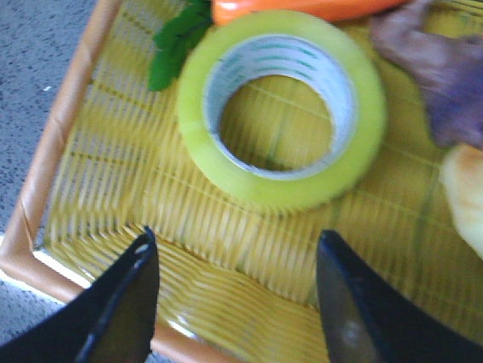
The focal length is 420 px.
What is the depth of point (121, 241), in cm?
24.0
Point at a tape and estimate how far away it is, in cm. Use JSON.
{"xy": [295, 45], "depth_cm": 24.3}
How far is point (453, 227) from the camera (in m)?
0.250
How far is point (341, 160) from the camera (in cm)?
21.8
